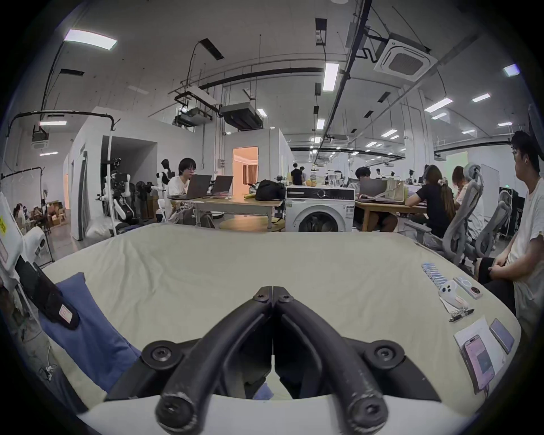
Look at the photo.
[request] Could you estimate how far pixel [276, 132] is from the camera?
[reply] 568 cm
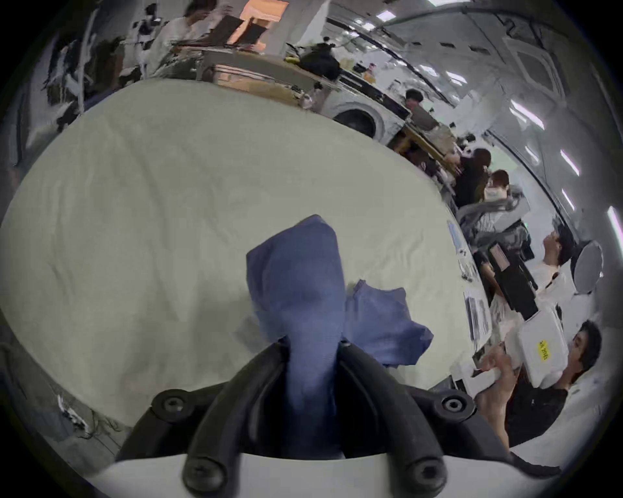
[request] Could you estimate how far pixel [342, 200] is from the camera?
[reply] 44 cm
